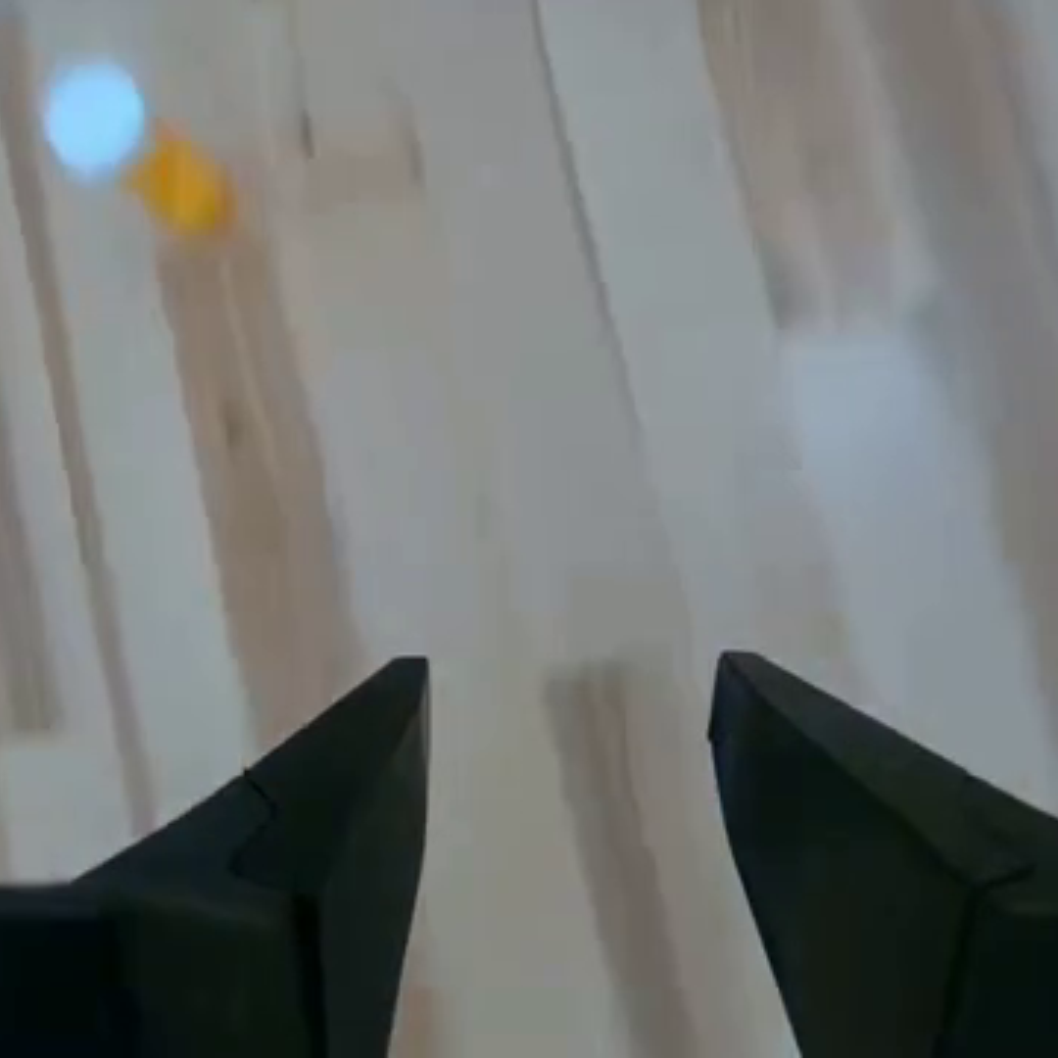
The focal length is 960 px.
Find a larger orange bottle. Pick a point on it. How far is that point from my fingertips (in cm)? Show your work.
Where the fingertips would meet: at (578, 699), depth ≈ 10.9 cm
Larger orange bottle: at (136, 148), depth ≈ 23.8 cm
Ahead = object depth - fingertip depth = 23.8 - 10.9 = 12.9 cm
Right of the fingertips ≈ -9.8 cm
Down from the fingertips ≈ -11.6 cm
Distance = √(ahead² + right² + down²) = √(12.9² + (-9.8)² + (-11.6)²) = 19.9 cm
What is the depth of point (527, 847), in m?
0.270
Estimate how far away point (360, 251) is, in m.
0.286
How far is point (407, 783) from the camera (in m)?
0.088
